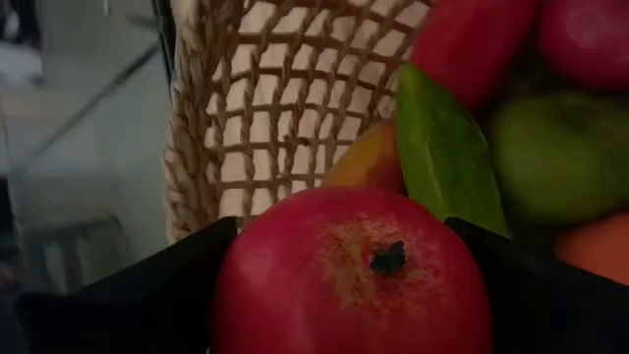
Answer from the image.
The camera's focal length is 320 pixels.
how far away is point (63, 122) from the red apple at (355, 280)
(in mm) 3589
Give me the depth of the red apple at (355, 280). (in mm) 67
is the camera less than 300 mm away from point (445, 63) Yep.
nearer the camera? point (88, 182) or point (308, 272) point (308, 272)
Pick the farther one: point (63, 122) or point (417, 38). point (63, 122)
